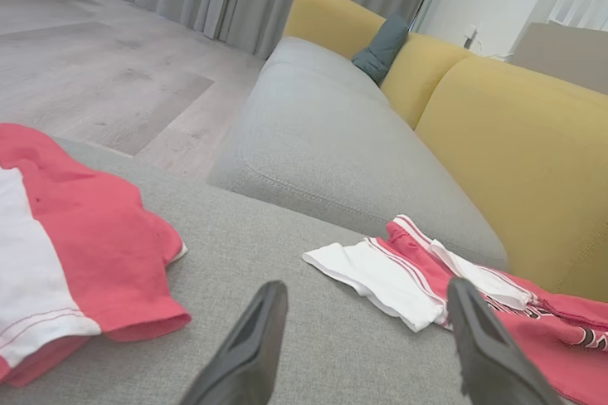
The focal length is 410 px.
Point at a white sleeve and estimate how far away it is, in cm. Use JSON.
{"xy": [399, 302], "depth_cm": 34.3}
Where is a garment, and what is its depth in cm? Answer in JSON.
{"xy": [4, 250], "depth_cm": 19.4}
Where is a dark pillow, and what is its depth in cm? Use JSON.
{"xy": [373, 59], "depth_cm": 231.1}
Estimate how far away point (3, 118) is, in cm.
103.2
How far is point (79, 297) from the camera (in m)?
0.202
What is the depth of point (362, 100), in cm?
138.5
